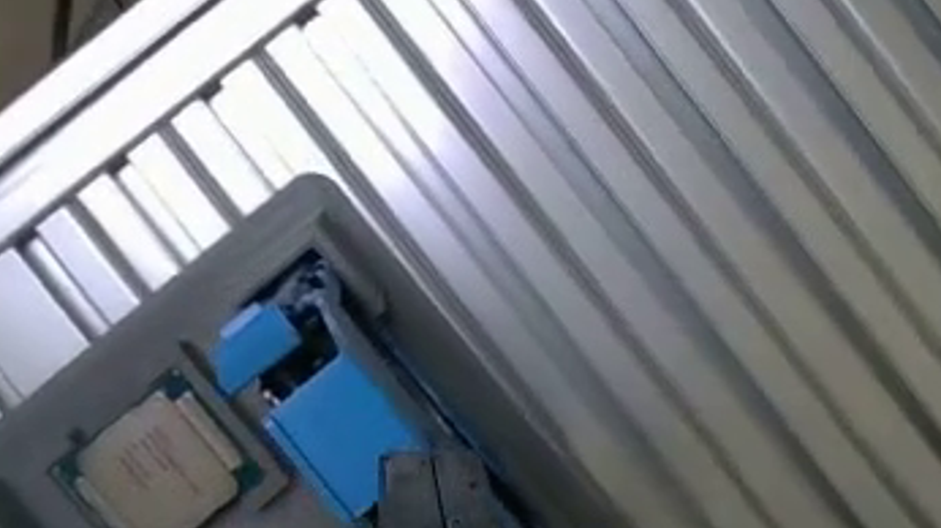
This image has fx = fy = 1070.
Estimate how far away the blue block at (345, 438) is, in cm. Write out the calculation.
Real span: about 2.1 cm
Endpoints: (305, 473), (390, 401)
Apparent span = sqrt((390 - 305)^2 + (473 - 401)^2) = 111 px
Depth = focal length * real span / apparent span = 1070 * 2.1 / 111 = 20.2 cm
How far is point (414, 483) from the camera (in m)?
0.144
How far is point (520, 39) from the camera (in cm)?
35.5
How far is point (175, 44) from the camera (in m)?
0.359
